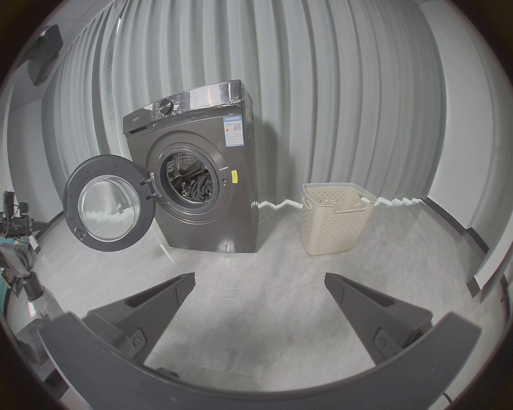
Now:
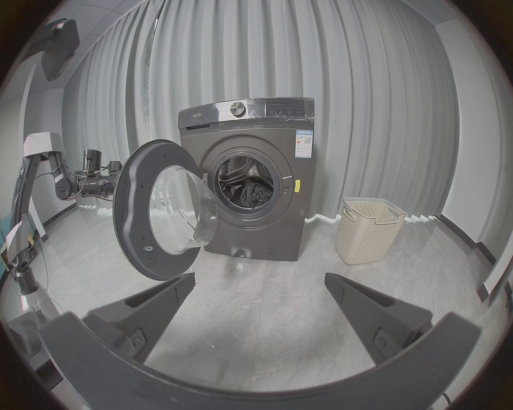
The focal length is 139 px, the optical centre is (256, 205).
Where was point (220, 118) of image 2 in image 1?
[152, 119]
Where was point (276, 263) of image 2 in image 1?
[234, 255]
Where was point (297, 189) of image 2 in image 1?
[235, 179]
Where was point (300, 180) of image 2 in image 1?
[236, 170]
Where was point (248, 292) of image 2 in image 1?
[203, 285]
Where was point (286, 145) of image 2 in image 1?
[216, 135]
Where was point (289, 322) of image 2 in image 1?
[238, 315]
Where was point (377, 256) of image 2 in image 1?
[345, 245]
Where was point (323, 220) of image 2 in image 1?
[293, 206]
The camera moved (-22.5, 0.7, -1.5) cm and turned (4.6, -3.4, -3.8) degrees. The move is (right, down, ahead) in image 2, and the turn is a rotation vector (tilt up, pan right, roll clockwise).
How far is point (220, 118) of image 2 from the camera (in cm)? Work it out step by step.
Same point in image 1: (152, 119)
Lens distortion: too large to triangulate
Depth by eye ≈ 50.0 cm
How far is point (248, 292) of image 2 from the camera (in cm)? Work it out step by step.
Same point in image 1: (203, 285)
Lens distortion: too large to triangulate
Depth by eye ≈ 62.9 cm
